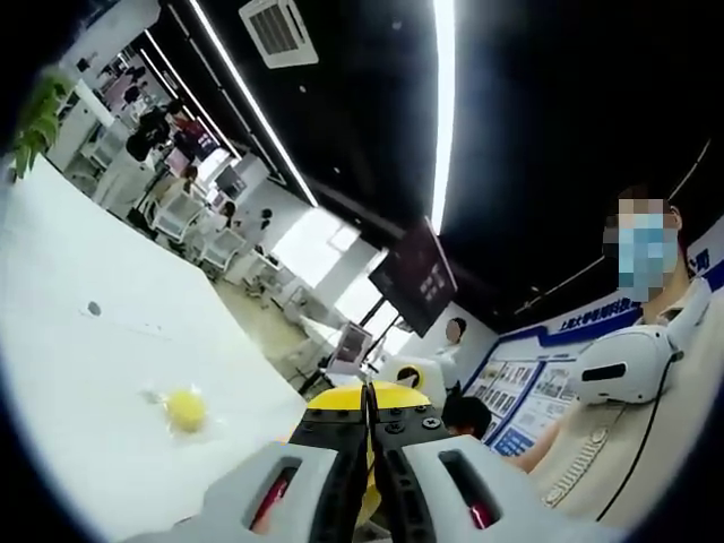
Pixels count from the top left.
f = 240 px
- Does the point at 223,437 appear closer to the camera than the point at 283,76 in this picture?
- yes
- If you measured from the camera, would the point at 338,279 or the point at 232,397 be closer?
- the point at 232,397
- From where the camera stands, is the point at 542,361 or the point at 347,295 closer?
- the point at 542,361
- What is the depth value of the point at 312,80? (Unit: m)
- about 2.14 metres
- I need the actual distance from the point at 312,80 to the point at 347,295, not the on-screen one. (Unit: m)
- about 4.17 metres
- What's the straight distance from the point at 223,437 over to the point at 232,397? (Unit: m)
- about 0.16 metres
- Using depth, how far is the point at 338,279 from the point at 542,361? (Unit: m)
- about 4.31 metres
